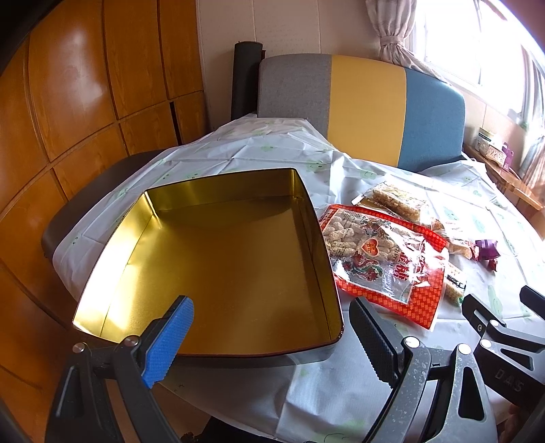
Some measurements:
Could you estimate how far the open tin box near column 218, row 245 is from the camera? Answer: 27.8 centimetres.
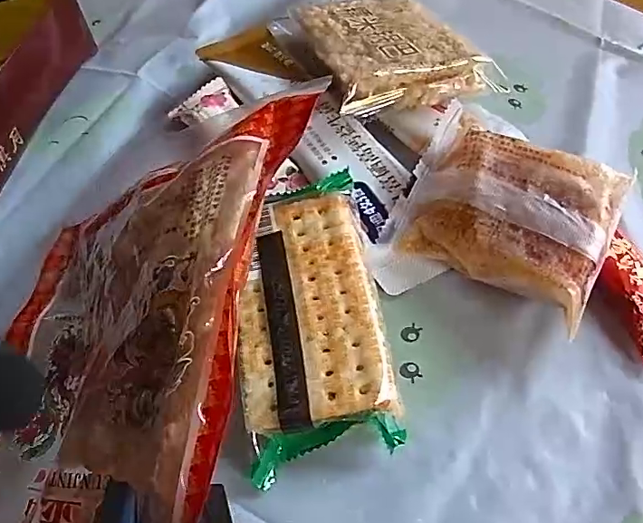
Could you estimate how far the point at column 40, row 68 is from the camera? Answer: 26.2 centimetres.
